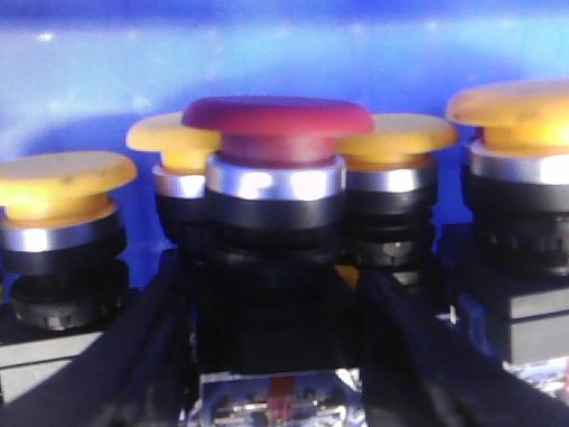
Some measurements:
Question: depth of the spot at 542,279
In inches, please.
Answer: It's roughly 4.7in from the lens.

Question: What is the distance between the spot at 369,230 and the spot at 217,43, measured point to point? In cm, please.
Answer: Around 6.7cm.

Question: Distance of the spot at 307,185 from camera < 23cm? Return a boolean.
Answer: True

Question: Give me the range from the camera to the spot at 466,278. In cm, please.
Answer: Looks like 13.2cm.

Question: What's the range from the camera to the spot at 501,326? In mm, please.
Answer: I'd estimate 121mm.

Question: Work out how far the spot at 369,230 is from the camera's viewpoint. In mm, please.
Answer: I'd say 138mm.

